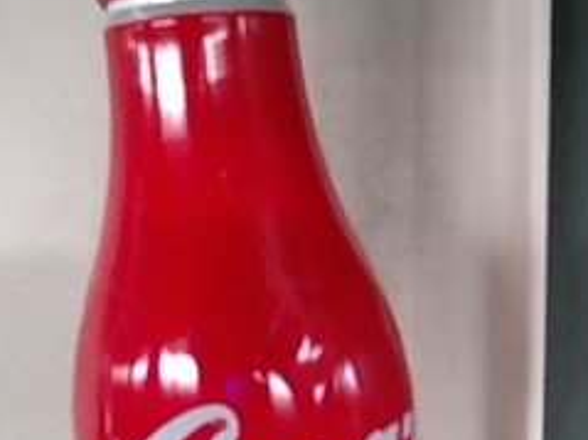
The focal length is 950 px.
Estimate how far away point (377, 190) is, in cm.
18.8
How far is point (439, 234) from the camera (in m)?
0.19
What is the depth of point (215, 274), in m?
0.12
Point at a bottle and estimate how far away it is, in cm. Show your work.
Position in the image: (242, 374)
Edges: (78, 369), (399, 347)
Size in the image = sqrt((399 - 78)^2 + (369 - 347)^2) = 322 px
Real size ≈ 4.2 cm
Distance = focal length * real size / size in the image = 950 * 4.2 / 322 = 12.4 cm
